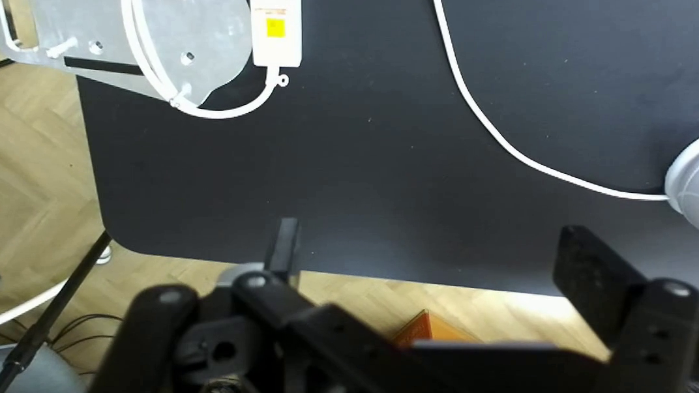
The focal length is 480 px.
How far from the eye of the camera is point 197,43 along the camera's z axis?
1.696 ft

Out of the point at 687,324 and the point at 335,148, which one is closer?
the point at 687,324

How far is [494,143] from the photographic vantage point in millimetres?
602

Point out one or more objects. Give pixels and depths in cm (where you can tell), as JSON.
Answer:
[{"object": "desk", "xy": [370, 182], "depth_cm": 63.5}, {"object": "metal plate", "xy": [214, 26], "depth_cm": 50.7}, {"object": "extension cord", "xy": [276, 7]}]

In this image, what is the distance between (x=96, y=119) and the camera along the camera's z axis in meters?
0.58

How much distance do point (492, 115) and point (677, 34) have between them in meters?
0.21

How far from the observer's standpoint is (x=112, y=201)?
0.65 m

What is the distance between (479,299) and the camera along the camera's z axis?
1809mm

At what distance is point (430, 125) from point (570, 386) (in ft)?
1.70

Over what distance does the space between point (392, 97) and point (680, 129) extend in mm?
354

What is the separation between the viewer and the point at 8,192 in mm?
1512

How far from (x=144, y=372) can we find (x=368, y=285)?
1716 millimetres

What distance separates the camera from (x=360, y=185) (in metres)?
0.64

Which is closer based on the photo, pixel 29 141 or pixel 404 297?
pixel 29 141

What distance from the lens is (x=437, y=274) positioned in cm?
72.4

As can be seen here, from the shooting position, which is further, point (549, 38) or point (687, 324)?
point (549, 38)

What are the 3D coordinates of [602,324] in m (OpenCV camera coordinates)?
(0.071, 0.036, 0.136)

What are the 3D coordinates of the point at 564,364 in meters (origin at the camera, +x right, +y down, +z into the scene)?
(0.041, 0.032, 0.093)
